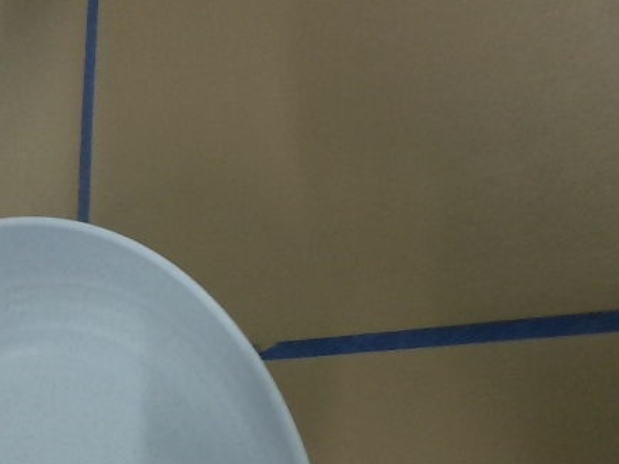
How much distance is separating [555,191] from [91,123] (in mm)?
305

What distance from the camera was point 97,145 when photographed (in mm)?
448

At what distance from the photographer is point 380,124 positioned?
14.64 inches

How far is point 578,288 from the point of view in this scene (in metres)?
0.311

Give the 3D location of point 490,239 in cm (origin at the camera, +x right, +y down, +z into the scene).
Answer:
(8.9, 0.4, 33.2)

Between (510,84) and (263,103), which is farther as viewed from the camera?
(263,103)

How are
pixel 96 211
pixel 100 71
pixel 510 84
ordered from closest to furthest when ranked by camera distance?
pixel 510 84 < pixel 96 211 < pixel 100 71

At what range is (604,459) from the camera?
289 mm

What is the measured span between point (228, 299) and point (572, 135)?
20.1 cm

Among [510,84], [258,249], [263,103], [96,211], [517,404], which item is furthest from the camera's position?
[96,211]

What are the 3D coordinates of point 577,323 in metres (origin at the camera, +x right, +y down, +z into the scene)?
(0.123, 0.042, 0.308)

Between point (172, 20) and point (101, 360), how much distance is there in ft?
1.036

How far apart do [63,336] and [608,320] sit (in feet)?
0.773

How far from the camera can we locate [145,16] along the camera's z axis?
0.462m

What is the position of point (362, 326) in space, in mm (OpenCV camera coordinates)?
(27, 50, 345)

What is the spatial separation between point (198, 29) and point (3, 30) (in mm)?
187

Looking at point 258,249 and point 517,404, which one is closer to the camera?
point 517,404

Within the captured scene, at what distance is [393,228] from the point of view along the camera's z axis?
353 mm

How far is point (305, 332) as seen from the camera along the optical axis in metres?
0.356

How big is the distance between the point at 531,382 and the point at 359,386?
83 mm

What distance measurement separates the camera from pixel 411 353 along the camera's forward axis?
0.332 m

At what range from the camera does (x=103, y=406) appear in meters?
0.193

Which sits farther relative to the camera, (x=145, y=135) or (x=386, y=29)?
(x=145, y=135)
